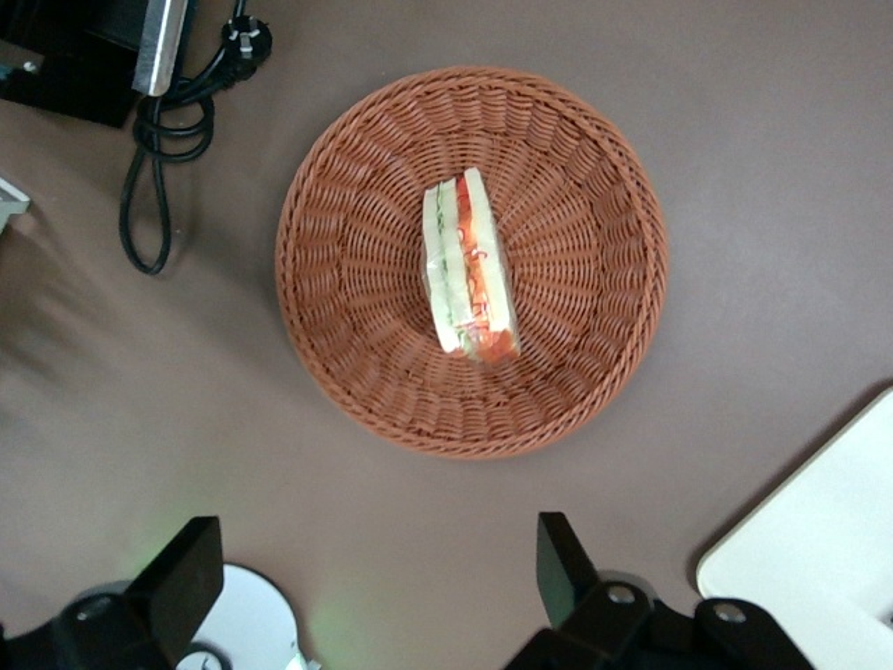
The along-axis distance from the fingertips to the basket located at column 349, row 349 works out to 29.5 centimeters.
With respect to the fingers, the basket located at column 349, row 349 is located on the left.
